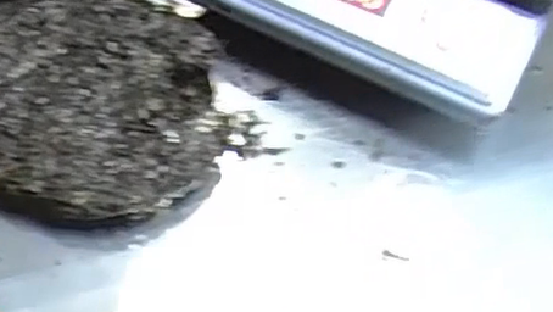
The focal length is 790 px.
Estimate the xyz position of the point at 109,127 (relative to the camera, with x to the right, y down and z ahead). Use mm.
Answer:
(-120, -20, 554)

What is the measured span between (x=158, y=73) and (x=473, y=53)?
23.6 centimetres

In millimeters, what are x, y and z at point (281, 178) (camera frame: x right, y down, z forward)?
(3, 16, 587)

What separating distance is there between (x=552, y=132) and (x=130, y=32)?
1.099 ft

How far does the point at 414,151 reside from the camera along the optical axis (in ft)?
1.998

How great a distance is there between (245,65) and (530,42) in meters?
0.212

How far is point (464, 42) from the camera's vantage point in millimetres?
614

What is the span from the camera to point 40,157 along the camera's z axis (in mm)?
532

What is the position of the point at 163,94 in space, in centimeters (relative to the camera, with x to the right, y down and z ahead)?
(-8.3, -4.6, 57.8)

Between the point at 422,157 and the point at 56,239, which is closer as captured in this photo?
the point at 56,239

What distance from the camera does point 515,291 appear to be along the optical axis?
0.555 meters

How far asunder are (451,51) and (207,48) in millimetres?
184

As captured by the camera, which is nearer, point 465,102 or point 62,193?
point 62,193

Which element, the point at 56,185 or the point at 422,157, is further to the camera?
the point at 422,157

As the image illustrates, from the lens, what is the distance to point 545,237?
0.574m

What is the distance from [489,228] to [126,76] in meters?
0.280

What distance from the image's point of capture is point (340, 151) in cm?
60.9

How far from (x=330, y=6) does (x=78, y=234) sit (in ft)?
0.857

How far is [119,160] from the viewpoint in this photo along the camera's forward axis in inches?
21.15

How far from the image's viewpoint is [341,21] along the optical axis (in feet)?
2.043

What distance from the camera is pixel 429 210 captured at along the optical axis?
1.897 ft
